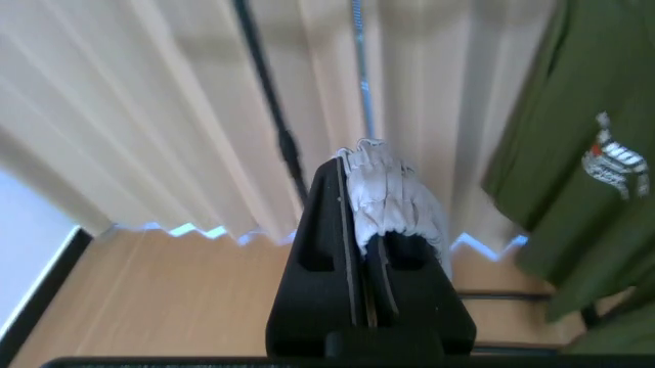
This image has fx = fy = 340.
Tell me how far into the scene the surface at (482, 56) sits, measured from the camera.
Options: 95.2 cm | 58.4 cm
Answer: 58.4 cm
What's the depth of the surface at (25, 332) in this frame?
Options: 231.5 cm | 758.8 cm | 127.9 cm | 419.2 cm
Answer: 127.9 cm
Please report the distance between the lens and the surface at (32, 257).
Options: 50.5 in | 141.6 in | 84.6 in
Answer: 50.5 in
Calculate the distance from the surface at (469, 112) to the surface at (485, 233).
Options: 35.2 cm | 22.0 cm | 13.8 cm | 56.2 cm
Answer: 56.2 cm
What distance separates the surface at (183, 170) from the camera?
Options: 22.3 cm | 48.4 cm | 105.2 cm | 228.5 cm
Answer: 105.2 cm
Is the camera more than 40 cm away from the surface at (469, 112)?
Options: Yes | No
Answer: Yes
